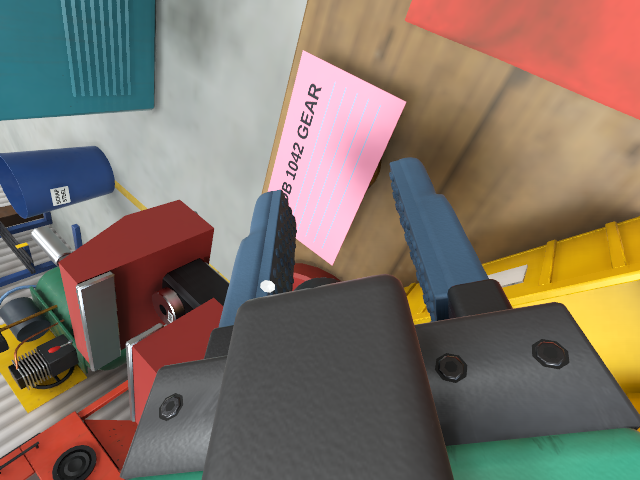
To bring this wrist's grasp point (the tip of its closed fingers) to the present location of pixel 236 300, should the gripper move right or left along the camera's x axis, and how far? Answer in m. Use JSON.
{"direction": "left", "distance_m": 0.029}

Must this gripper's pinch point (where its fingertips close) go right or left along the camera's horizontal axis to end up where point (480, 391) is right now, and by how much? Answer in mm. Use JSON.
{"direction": "right", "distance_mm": 16}

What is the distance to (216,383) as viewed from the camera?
0.063 m

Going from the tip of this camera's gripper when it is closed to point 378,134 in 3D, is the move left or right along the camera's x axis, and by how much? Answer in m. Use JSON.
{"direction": "right", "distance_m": 0.028}

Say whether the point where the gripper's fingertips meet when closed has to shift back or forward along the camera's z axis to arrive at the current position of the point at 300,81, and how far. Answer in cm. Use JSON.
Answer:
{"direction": "forward", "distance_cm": 9.3}

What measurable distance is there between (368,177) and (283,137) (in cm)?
7.2

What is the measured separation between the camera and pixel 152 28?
162.9 cm

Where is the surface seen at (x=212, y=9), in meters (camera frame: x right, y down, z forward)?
(-0.451, -0.968, 1.421)

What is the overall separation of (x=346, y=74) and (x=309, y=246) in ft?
0.411

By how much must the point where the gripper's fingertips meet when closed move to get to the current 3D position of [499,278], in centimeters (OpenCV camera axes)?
(9.6, 3.9, 6.8)

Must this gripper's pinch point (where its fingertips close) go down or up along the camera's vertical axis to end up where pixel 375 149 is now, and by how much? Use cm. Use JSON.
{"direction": "up", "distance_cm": 3.8}

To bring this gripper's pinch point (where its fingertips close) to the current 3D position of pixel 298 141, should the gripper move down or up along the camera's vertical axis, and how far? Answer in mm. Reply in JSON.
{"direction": "up", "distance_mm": 52}

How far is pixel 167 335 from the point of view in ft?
0.813

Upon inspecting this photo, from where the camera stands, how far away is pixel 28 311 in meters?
2.513

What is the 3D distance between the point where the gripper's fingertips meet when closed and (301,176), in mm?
126

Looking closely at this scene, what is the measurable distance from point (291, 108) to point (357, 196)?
76mm

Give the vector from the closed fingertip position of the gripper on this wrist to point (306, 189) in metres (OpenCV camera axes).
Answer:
(-0.017, -0.020, 0.122)

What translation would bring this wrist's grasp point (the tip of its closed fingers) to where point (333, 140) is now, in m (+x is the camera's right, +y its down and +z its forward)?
(0.001, -0.048, 0.094)

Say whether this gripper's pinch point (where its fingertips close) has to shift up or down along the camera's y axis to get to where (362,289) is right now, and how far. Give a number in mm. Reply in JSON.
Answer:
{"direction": "down", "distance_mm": 24}

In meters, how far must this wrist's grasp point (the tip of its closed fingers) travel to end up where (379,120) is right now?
0.094
